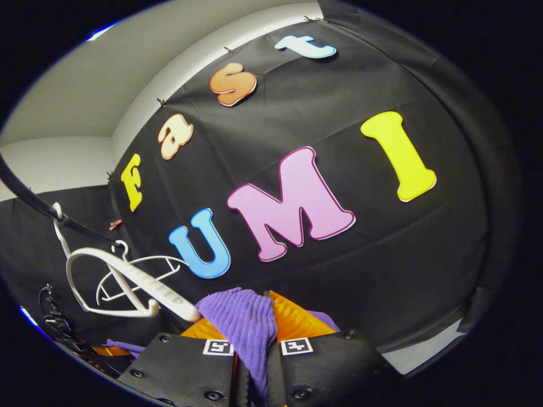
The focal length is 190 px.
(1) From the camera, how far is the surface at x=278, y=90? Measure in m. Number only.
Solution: 0.495
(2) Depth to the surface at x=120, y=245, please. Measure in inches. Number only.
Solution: 15.7
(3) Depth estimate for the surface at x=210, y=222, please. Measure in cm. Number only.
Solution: 60.7
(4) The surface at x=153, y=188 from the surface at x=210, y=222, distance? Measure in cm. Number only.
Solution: 40.6
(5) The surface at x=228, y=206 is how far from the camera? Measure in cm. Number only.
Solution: 57.4
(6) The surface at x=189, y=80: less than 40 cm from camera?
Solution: no
